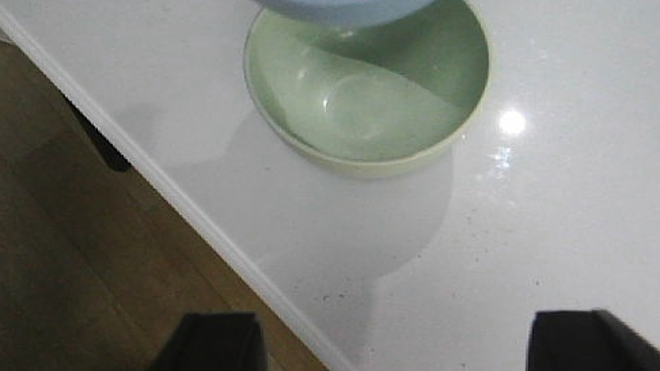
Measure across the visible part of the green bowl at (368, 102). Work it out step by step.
True size: about 12.1 cm
Edges: (254, 100), (487, 77)
Size in the image = sqrt((487 - 254)^2 + (100 - 77)^2) = 234 px
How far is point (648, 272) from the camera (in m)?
0.372
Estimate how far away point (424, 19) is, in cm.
38.9
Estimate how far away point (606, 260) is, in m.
0.375
